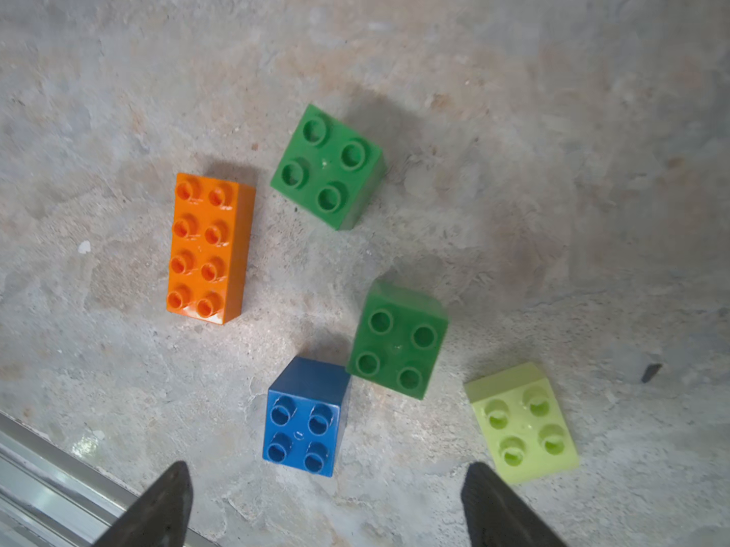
(1) For someone facing the camera, would it be right to tell them the glossy orange brick located at (215,204) is on their right compared to the green brick located at (330,172)?
Solution: Yes
(2) If this photo were flipped vertically, which side of the green brick located at (330,172) would the glossy orange brick located at (215,204) appear on, left or right?
Solution: Left
(3) If a horizontal line swept down the image from its top edge, which would it touch first, the glossy orange brick located at (215,204) or the lime brick located at (513,400)?
Solution: The glossy orange brick
